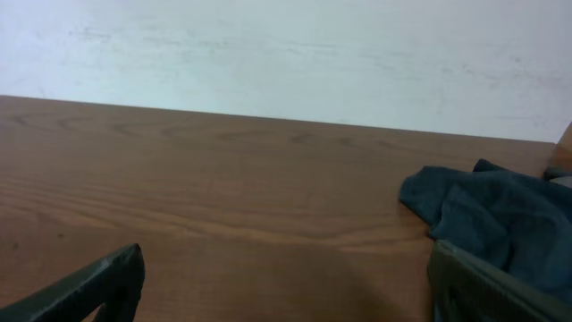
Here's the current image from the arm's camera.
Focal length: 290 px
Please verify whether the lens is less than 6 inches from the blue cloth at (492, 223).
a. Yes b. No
b.
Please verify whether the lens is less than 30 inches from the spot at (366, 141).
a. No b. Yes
b.
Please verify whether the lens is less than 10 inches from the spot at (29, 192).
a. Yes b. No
b.
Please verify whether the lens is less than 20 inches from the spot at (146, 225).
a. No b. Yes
b.
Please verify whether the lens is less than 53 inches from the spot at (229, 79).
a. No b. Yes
b.
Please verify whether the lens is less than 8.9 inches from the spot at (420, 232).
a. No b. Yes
a.
